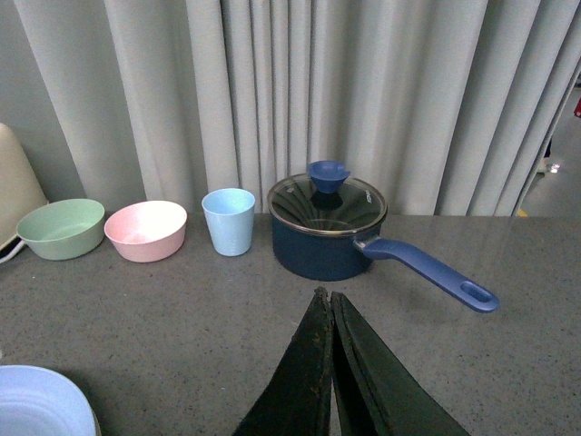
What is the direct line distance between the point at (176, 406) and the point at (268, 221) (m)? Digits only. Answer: 0.358
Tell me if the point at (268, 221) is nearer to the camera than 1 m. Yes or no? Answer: Yes
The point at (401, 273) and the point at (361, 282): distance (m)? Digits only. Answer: 0.064
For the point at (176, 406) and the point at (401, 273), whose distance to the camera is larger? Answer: point at (401, 273)
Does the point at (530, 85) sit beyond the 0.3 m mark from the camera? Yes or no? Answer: Yes
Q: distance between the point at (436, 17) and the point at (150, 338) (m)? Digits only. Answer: 0.570
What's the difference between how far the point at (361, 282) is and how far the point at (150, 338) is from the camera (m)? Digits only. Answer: 0.095
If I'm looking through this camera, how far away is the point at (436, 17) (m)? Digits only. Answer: 0.509
